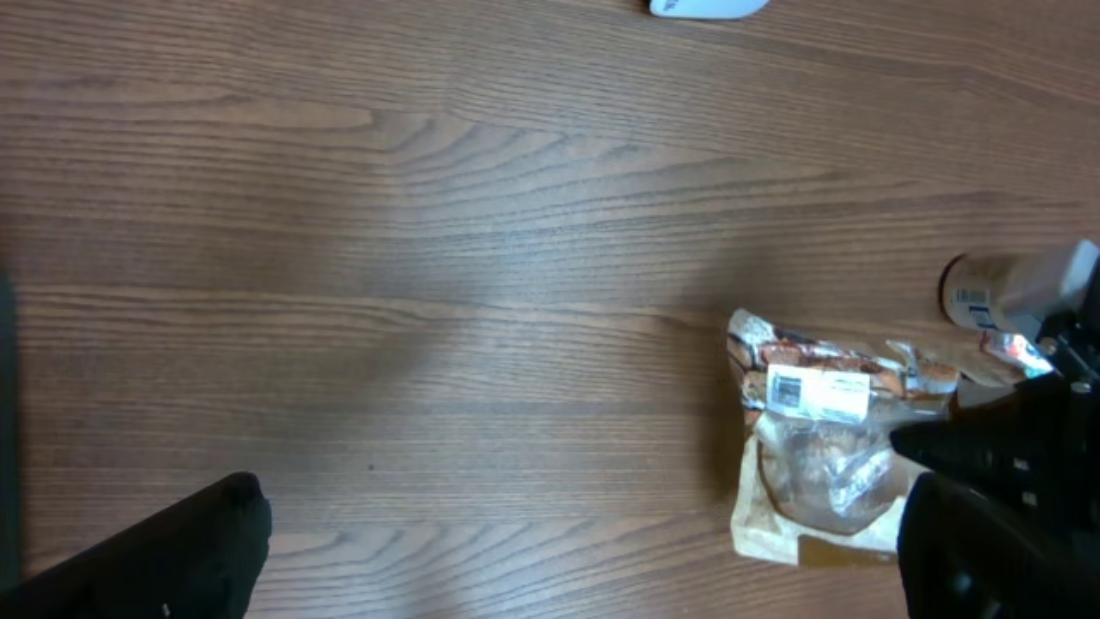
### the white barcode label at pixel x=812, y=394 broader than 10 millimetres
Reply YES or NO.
YES.

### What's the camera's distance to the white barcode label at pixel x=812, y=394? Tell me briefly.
The z-distance from the camera to the white barcode label at pixel x=812, y=394 is 316 millimetres.

